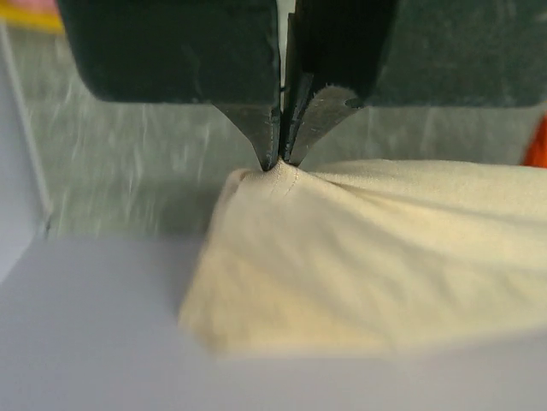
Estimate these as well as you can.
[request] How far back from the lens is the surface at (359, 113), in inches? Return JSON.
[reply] {"answer_in": 22.1}
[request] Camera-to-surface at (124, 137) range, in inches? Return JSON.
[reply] {"answer_in": 20.8}
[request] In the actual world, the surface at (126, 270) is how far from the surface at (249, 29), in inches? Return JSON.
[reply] {"answer_in": 21.0}
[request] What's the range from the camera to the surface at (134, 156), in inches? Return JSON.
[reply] {"answer_in": 21.5}
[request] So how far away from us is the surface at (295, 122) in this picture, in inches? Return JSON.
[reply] {"answer_in": 3.5}
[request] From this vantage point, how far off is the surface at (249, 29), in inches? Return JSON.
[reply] {"answer_in": 1.2}
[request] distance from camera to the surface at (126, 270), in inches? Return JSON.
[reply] {"answer_in": 20.0}
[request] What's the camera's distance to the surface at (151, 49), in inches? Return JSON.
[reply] {"answer_in": 1.2}
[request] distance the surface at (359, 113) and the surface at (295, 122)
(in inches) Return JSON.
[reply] {"answer_in": 20.3}
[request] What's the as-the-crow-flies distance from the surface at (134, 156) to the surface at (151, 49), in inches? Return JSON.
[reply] {"answer_in": 22.0}
